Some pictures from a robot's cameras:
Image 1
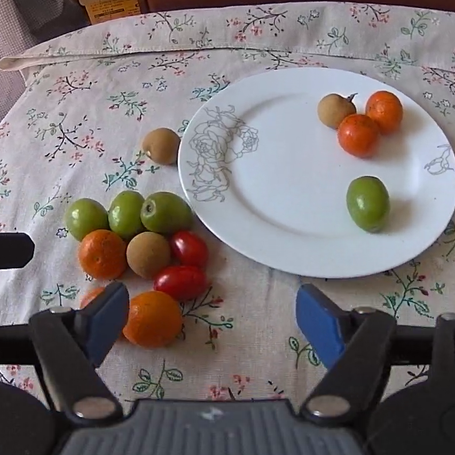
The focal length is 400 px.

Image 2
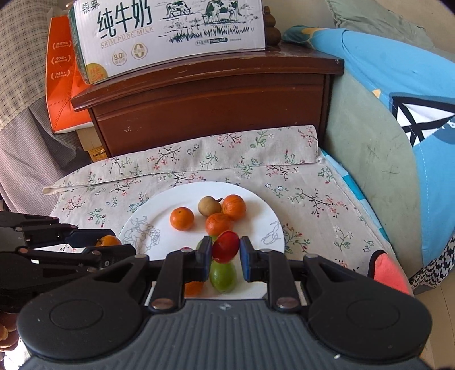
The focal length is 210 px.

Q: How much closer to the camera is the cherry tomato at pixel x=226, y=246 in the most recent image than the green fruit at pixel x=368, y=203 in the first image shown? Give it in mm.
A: 90 mm
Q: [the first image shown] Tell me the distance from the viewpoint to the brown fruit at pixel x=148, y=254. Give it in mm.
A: 235 mm
